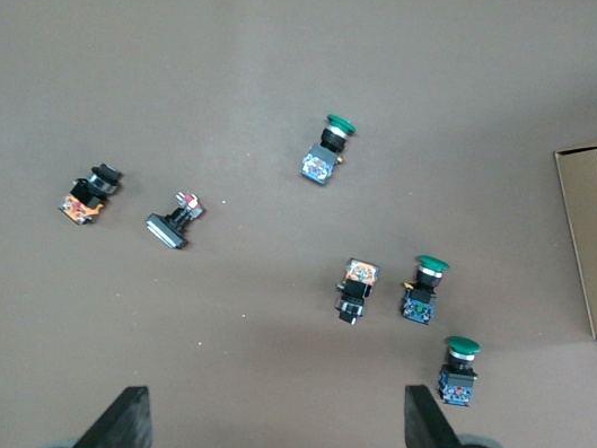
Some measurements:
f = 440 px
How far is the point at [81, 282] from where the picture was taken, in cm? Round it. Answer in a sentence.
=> The camera is separated from the point at [81, 282] by 56 cm.
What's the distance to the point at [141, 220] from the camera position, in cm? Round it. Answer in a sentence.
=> The point at [141, 220] appears at a camera distance of 55 cm.
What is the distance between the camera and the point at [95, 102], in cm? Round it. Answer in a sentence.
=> Along the camera's viewing axis, the point at [95, 102] is 54 cm out.
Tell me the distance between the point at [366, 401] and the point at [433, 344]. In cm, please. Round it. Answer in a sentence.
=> The point at [366, 401] and the point at [433, 344] are 11 cm apart.
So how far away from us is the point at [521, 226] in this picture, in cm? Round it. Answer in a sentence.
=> Along the camera's viewing axis, the point at [521, 226] is 53 cm out.
